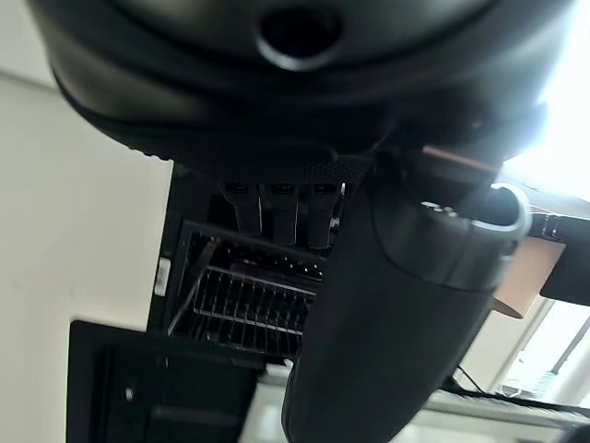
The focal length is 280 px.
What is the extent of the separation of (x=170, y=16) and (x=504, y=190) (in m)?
0.070

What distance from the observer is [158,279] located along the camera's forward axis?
0.450 metres

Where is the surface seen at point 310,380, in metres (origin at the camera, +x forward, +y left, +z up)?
(0.080, 0.000, -0.042)

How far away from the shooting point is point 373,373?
7.0 centimetres

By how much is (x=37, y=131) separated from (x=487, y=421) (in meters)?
0.624

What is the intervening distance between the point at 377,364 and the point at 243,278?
0.458m

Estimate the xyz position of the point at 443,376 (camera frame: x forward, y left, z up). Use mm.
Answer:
(68, -33, -35)

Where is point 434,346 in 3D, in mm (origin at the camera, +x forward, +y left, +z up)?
(64, -29, -26)

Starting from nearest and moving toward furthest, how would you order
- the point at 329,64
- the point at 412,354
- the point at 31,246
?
the point at 329,64, the point at 412,354, the point at 31,246

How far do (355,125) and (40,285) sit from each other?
0.566m

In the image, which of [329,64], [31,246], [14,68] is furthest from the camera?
[31,246]

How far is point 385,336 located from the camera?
6.5 cm

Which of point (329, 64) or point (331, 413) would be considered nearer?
point (329, 64)

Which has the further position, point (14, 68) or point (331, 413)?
point (14, 68)

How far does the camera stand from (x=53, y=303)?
1.423 feet

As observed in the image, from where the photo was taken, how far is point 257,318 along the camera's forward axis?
0.529 metres

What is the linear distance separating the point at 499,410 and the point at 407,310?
0.316 m

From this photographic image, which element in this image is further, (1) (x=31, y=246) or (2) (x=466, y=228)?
(1) (x=31, y=246)

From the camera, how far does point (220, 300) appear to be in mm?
496

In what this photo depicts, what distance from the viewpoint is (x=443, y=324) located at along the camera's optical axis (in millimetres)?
62

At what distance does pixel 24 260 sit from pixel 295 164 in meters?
0.539

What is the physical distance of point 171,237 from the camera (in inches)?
16.89

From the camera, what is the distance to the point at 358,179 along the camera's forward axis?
78mm
